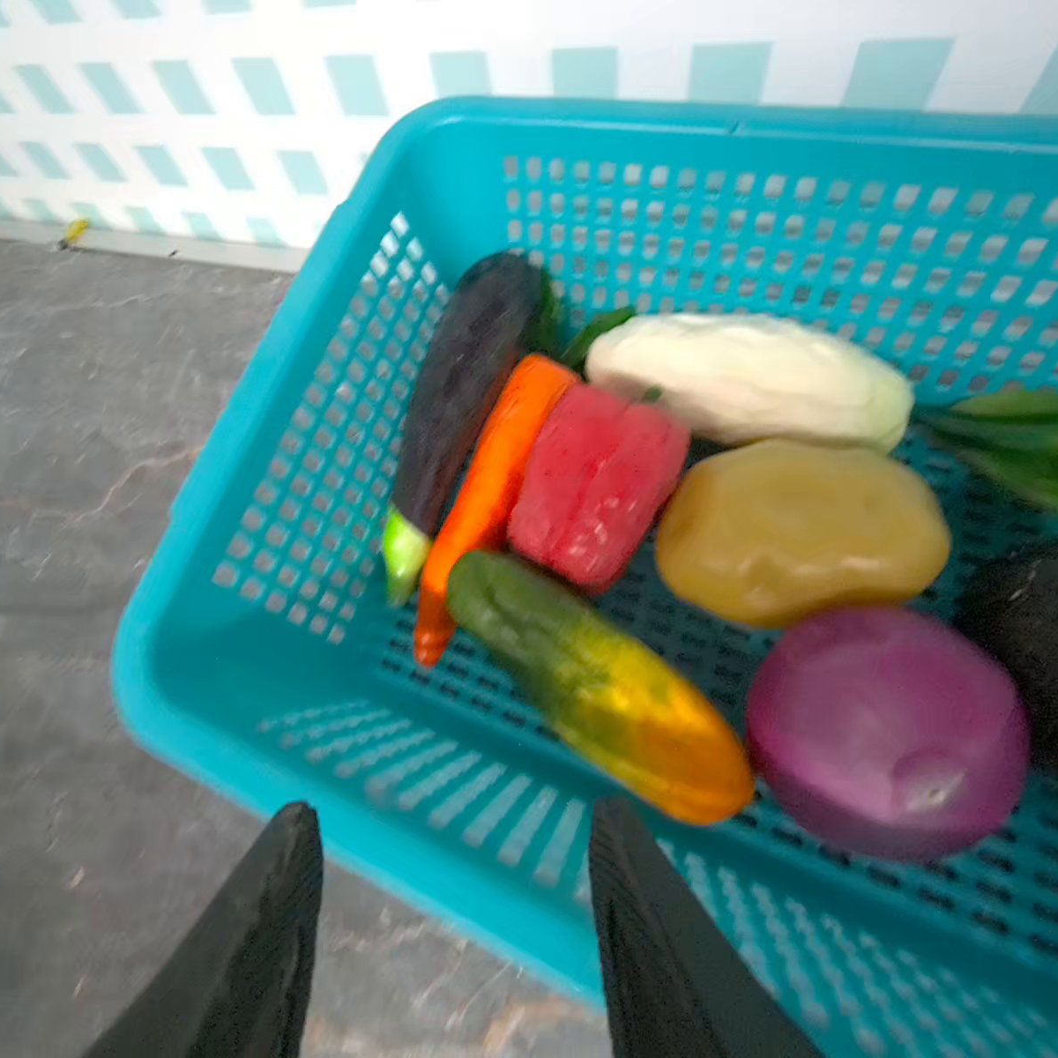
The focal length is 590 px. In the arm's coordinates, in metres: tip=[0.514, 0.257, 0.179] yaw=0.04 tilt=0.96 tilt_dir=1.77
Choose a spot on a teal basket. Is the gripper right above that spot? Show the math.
Teal basket: pixel (244, 438)
Spot straight below the gripper: (512, 837)
Gap right in the picture ≈ -0.085 m
Gap up in the picture ≈ 0.118 m
Picture right, in the arm's axes = (cos(yaw), sin(yaw)) = (cos(0.04), sin(0.04)) = (0.999, 0.040)
Picture up, in the arm's axes = (-sin(yaw), cos(yaw)) = (-0.040, 0.999)
Move = gap right * picture right + gap up * picture up = -0.085 * (0.999, 0.040) + 0.118 * (-0.040, 0.999) = (-0.090, 0.114) m
Target = tip + move = (0.514, 0.257) + (-0.090, 0.114) = (0.424, 0.371) m
Length of the move = sqrt((-0.090)^2 + 0.114^2) = 0.145 m
Lined up (within 0.02 m)? 0.145 >= 0.02, so no
